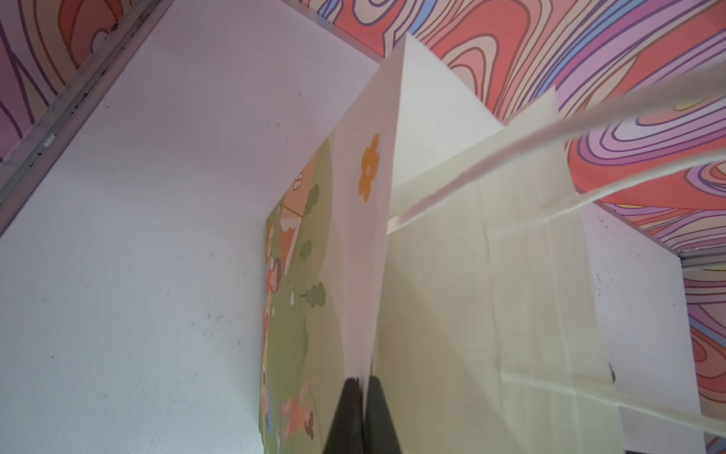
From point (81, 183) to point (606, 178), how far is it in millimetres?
851

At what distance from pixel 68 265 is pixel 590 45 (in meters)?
0.678

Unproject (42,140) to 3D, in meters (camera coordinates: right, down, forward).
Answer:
(-0.354, -0.089, 0.310)

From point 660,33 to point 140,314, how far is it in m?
0.694

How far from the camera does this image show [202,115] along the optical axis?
34.4 cm

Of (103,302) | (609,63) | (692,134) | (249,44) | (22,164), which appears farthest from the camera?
(692,134)

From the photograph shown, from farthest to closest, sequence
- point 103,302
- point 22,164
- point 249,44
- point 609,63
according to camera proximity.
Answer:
point 609,63
point 249,44
point 22,164
point 103,302

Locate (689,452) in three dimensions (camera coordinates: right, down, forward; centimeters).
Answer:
(60.8, 39.5, 53.9)

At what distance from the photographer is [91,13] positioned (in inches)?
13.15

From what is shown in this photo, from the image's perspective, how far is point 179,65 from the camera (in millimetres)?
349

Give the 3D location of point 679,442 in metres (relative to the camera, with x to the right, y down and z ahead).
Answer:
(0.585, 0.374, 0.535)

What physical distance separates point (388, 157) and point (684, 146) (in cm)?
68.9

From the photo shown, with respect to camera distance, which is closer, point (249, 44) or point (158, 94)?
point (158, 94)

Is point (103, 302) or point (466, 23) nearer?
point (103, 302)

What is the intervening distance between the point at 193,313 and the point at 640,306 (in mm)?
801

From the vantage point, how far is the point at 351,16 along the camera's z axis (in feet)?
1.525

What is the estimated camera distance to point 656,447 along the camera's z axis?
50.9 cm

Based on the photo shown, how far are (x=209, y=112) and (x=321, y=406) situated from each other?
349 mm

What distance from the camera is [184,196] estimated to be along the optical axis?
314mm

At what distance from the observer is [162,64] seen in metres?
0.341

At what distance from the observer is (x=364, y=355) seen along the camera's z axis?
0.088 metres

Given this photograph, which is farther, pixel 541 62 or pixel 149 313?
pixel 541 62

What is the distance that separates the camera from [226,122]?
35.3 centimetres
